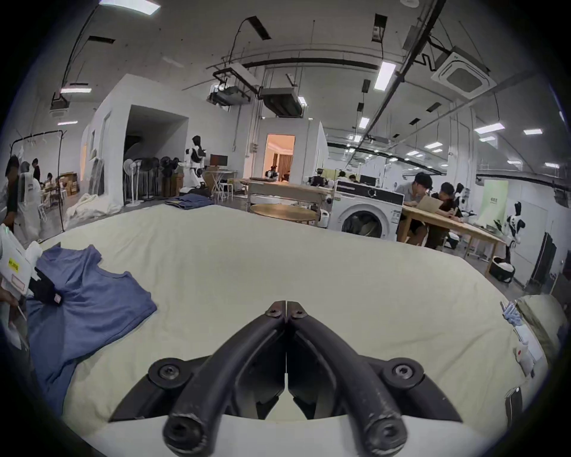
[request] Which sits further from the lens, point (163, 271) or point (376, 105)?
[reply] Point (376, 105).
[request] Which sits further from the lens, point (270, 111) or point (344, 339)?
[reply] Point (270, 111).
[request] Which sits further from the lens, point (388, 299) or point (260, 137)?
[reply] Point (260, 137).
